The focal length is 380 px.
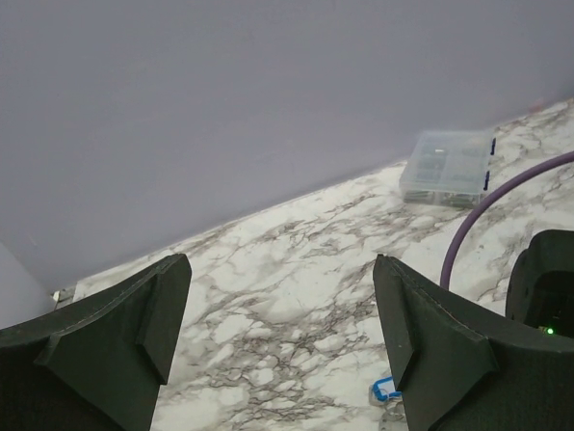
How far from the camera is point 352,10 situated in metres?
0.614

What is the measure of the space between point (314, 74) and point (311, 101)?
47 millimetres

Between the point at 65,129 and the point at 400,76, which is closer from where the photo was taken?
the point at 65,129

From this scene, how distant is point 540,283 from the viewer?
20.4 cm

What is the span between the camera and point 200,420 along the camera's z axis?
0.435m

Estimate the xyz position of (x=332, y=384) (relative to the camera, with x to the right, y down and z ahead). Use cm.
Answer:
(5.3, 19.5, 43.1)

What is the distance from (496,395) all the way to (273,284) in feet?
1.741

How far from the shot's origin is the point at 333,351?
466 millimetres

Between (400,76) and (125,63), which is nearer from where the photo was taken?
(125,63)

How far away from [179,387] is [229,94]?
447 millimetres

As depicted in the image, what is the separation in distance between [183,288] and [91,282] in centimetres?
65.2

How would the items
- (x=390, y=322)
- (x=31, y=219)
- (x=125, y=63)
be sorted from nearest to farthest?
(x=390, y=322)
(x=125, y=63)
(x=31, y=219)

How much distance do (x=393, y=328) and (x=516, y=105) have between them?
872 mm

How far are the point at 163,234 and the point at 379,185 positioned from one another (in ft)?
1.409

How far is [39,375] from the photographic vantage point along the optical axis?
65 millimetres

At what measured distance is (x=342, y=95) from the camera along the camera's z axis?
686 mm

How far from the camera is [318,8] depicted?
598 mm

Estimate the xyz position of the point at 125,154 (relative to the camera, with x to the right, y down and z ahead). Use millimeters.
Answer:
(-269, -101, 636)

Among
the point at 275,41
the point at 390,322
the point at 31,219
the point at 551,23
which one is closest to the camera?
the point at 390,322

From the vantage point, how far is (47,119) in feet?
1.892

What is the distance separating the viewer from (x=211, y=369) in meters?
0.487

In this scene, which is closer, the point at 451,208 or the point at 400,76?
the point at 451,208

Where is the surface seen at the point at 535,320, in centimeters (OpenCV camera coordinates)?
(14.5, 6.1, 21.3)
